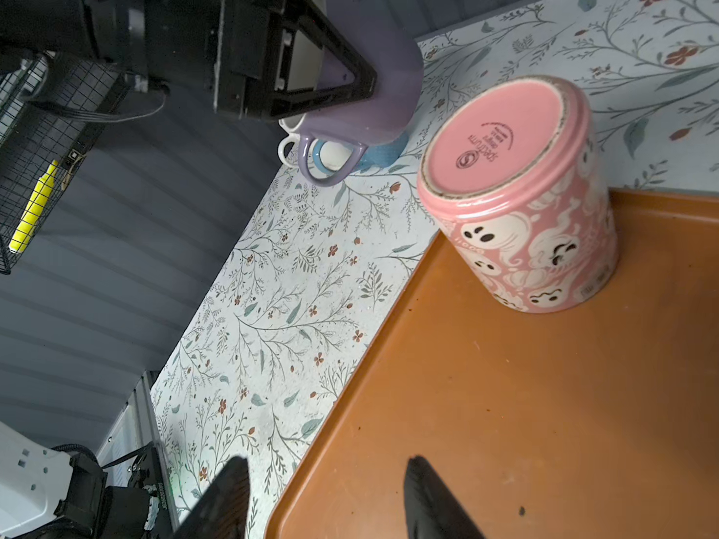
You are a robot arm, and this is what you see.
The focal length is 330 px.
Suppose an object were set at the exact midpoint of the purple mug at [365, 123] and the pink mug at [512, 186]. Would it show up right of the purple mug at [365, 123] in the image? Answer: Yes.
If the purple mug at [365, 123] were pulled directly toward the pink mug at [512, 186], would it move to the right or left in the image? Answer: Right.
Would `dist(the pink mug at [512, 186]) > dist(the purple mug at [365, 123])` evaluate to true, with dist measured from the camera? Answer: No.
